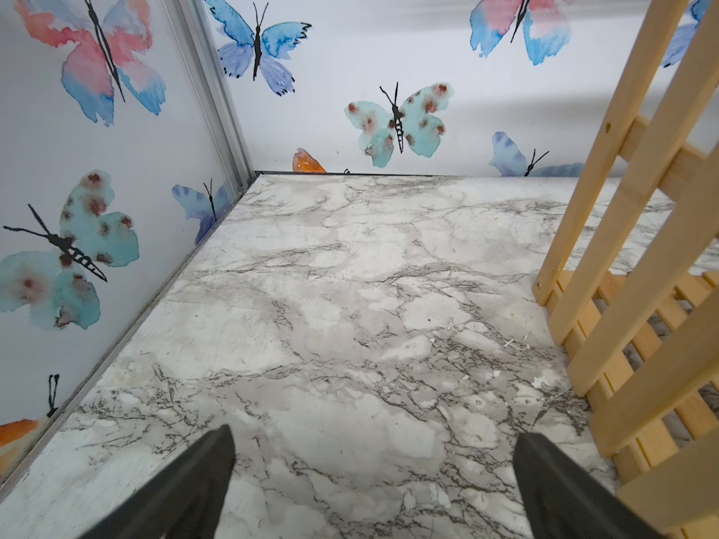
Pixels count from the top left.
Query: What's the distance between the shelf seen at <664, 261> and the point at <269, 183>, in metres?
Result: 0.443
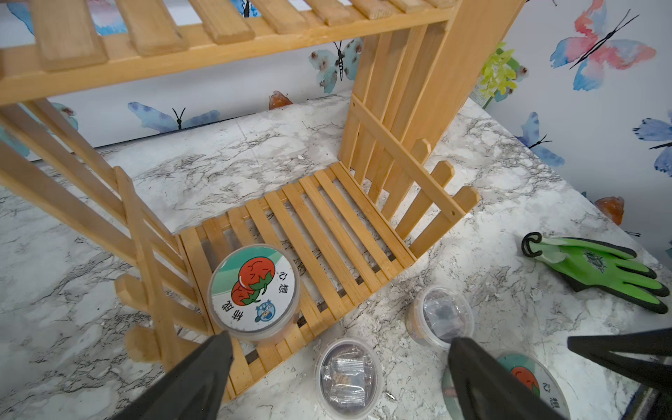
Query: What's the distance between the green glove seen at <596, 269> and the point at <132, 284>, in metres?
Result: 0.629
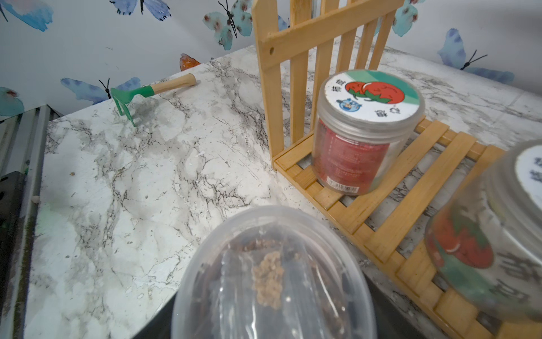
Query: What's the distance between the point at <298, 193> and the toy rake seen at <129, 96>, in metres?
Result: 0.328
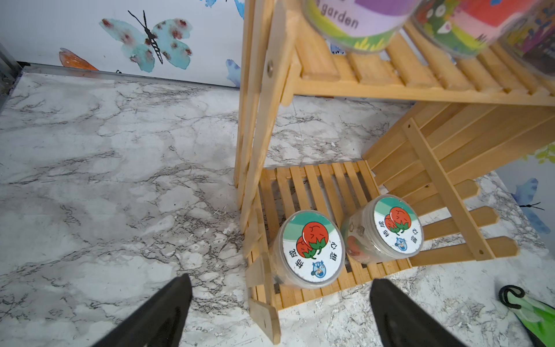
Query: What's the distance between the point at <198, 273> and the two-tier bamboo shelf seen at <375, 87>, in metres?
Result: 0.300
